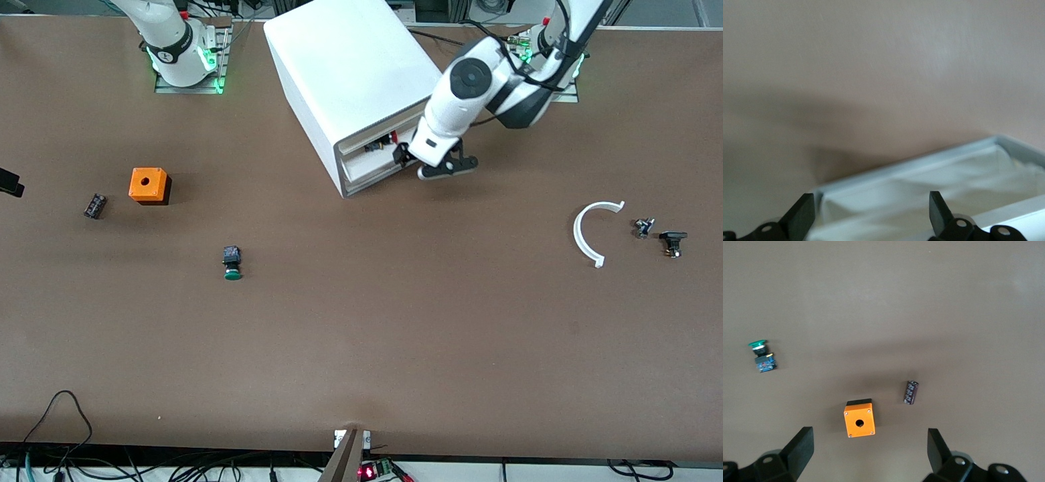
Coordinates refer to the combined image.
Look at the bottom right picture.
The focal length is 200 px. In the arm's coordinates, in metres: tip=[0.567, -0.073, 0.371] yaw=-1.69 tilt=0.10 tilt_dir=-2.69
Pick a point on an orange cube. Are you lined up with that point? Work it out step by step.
Orange cube: at (858, 419)
Spot straight below the gripper: (872, 357)
Gap right in the image ≈ -0.040 m
Gap up in the image ≈ -0.163 m
Image right, in the arm's axes = (cos(yaw), sin(yaw)) = (cos(-1.69), sin(-1.69)) = (-0.119, -0.993)
Image up, in the arm's axes = (-sin(yaw), cos(yaw)) = (0.993, -0.119)
Move = gap right × image right + gap up × image up = -0.040 × (-0.119, -0.993) + (-0.163) × (0.993, -0.119) = (-0.157, 0.059) m
Goal = tip + move = (0.567, -0.073) + (-0.157, 0.059) = (0.410, -0.014) m
Distance to move = √((-0.157)² + 0.059²) = 0.168 m
Lined up (within 0.02 m)? 0.168 ≥ 0.02, so no
